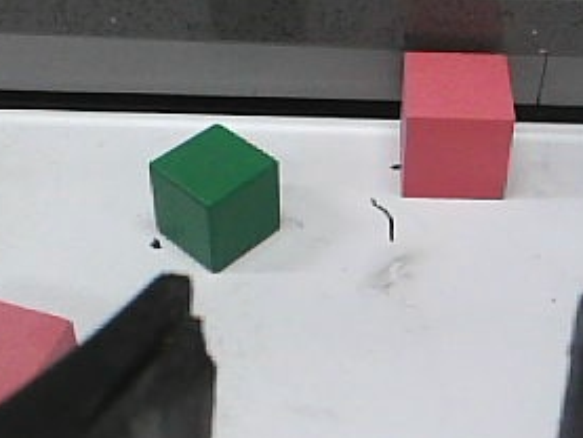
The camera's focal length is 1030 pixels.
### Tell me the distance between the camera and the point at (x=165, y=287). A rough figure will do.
around 113 mm

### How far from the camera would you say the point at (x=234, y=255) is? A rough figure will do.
around 554 mm

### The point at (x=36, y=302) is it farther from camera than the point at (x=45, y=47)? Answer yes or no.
no

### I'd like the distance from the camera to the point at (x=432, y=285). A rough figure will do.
around 540 mm

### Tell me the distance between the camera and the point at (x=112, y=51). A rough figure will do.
around 625 mm

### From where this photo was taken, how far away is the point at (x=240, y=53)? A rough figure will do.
around 617 mm

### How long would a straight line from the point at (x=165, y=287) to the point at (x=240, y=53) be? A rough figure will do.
around 515 mm

